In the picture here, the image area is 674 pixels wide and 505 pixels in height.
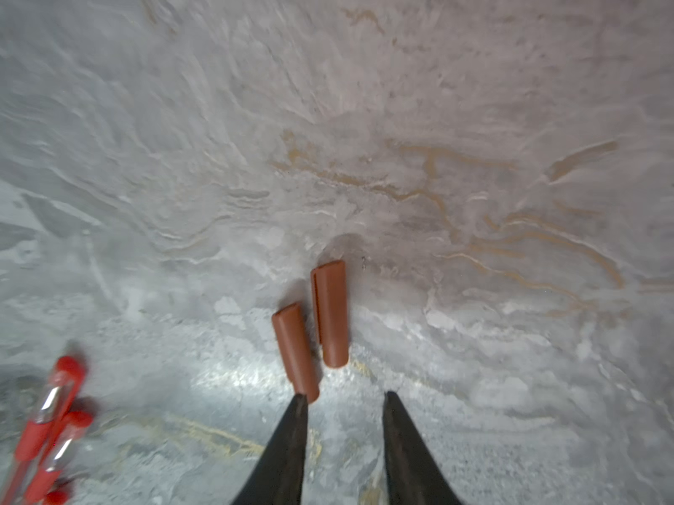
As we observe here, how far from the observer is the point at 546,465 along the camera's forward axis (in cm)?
12.9

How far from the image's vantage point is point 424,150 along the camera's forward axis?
103 mm

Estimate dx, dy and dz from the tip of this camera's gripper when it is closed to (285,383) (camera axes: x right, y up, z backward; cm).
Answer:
(-2.5, -0.8, -3.9)

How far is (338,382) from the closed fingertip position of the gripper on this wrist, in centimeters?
3.6

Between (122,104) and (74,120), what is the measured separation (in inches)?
0.89

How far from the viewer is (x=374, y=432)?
0.443 ft

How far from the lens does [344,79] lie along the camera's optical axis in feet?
0.330

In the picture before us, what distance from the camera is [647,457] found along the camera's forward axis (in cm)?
12.2

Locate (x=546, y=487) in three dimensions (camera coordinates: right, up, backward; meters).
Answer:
(0.099, -0.103, -0.131)

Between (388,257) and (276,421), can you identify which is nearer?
(388,257)

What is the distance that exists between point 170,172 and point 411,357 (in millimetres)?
124

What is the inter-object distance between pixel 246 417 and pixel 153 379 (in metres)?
0.049

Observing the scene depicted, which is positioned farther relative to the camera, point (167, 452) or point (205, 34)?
point (167, 452)

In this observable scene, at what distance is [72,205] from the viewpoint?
125 millimetres

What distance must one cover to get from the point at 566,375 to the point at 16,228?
0.250m

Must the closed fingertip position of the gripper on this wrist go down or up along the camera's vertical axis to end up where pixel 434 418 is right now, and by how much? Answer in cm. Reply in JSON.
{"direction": "down", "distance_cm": 2.3}

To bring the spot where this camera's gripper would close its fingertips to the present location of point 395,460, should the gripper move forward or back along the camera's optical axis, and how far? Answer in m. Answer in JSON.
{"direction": "back", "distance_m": 0.020}

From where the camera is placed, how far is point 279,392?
0.136 metres

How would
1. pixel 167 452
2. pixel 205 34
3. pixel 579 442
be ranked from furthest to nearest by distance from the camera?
1. pixel 167 452
2. pixel 579 442
3. pixel 205 34

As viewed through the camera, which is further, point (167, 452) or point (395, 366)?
point (167, 452)

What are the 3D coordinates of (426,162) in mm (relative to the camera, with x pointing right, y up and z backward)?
(33, 32, -104)

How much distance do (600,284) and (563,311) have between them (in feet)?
0.053

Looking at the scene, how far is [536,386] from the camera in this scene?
12.0 centimetres

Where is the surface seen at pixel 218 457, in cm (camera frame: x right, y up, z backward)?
(-6.1, -10.0, -15.0)

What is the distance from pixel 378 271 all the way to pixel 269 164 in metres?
0.059

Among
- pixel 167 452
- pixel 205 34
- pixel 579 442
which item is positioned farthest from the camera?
pixel 167 452

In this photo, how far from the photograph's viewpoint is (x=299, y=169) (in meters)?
0.110
